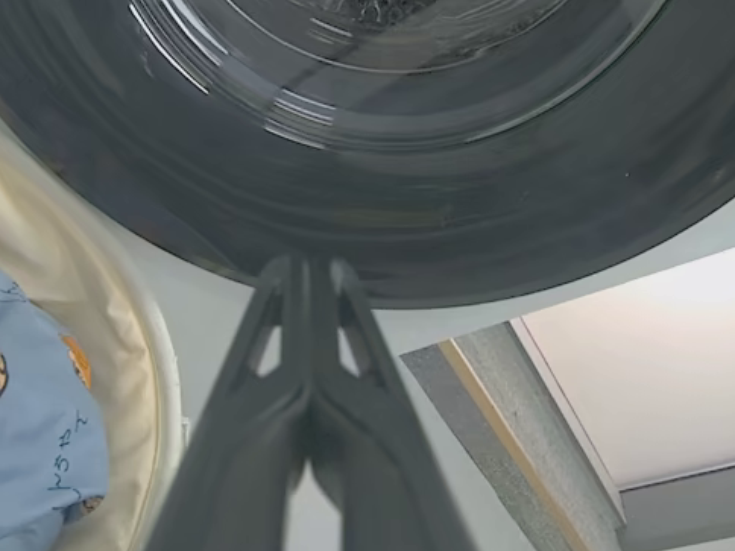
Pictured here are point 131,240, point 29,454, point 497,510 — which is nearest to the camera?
point 29,454

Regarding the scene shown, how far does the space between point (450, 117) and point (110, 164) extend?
0.669 ft

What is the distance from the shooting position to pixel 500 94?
0.432 m

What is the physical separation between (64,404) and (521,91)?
12.12 inches

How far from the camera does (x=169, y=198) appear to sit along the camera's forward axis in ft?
1.458

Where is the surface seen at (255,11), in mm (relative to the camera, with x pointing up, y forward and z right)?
(156, 428, -67)

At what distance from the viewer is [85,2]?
1.233ft

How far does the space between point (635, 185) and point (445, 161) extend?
10.5cm

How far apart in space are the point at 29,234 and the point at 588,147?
357 mm

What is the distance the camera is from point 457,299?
47.5cm

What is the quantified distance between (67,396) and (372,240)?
0.195 m

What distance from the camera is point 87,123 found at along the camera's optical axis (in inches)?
16.27

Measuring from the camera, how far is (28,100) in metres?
0.402

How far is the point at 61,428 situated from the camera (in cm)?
39.7

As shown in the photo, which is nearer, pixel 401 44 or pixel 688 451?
pixel 401 44

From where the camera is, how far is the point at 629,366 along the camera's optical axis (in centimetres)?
171.5

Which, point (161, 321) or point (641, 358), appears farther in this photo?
point (641, 358)

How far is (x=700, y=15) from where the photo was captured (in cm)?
37.2

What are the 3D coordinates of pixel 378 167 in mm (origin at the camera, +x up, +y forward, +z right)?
(64, 444, 6)

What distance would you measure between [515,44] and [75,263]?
32.3 centimetres

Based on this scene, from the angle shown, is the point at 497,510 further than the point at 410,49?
Yes

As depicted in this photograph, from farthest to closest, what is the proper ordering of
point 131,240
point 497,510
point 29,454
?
point 497,510
point 131,240
point 29,454

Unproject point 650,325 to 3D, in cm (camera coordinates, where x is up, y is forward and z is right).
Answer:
(-10.5, 163.8, 59.9)
